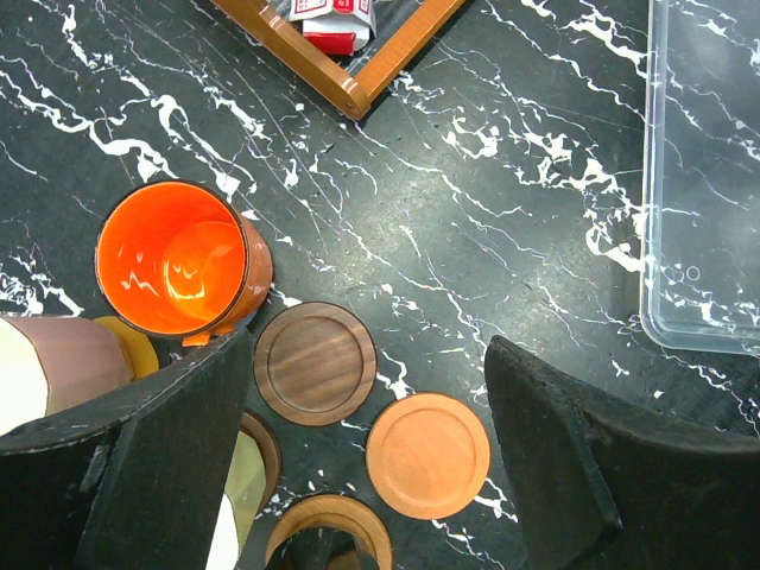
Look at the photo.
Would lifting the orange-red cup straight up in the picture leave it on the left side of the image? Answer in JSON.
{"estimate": "yes"}
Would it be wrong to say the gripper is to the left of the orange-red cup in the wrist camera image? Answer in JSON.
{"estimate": "yes"}
